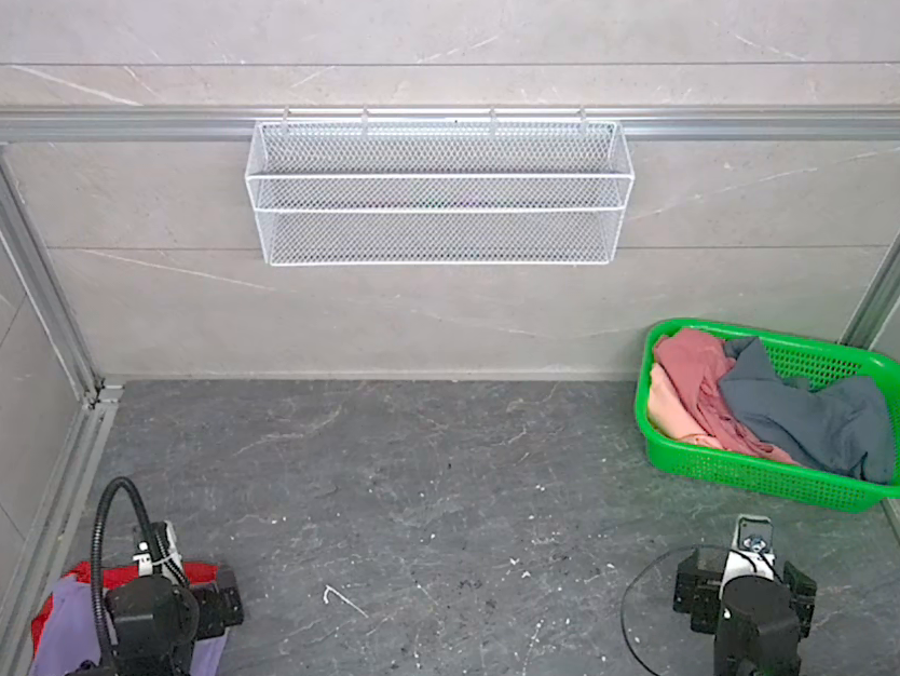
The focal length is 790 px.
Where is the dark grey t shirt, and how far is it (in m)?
(843, 428), 1.080 m
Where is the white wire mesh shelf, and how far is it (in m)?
(304, 201), 0.895 m
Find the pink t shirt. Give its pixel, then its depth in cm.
(687, 400), 105.9 cm
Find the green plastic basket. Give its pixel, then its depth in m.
(796, 359), 1.159 m
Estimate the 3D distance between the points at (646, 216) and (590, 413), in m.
0.297
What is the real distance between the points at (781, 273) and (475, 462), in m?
0.511
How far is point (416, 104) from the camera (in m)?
0.920
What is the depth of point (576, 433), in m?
1.165
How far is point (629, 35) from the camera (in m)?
0.868
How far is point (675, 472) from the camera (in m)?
1.099
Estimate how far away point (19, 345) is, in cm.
107.0
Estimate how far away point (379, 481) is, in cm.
110.4
